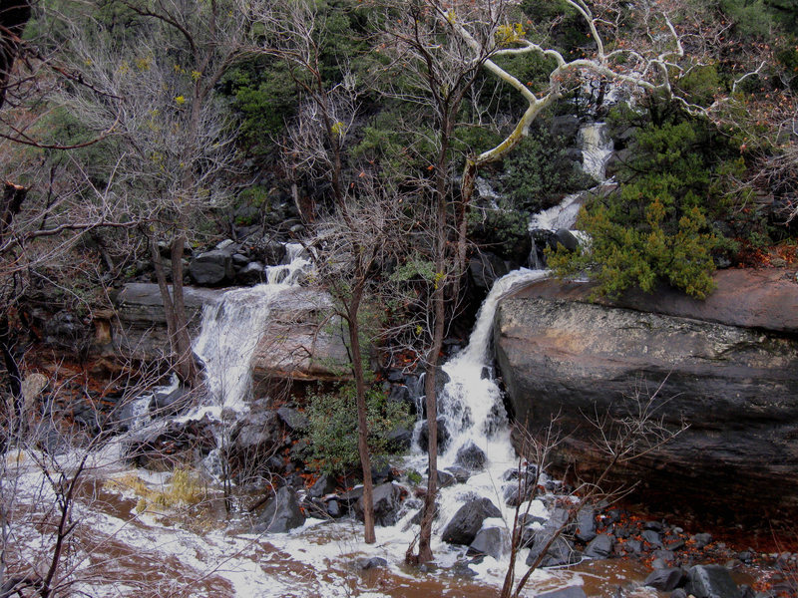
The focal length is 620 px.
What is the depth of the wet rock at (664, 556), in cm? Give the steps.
Edges: (653, 552), (674, 557)
Physical span ≈ 32.3 cm
Apparent span = √((674 − 653)² + (557 − 552)²) = 22 px
Distance = focal length × physical span / apparent span = 620 × 32.3 / 22 = 910.3 cm
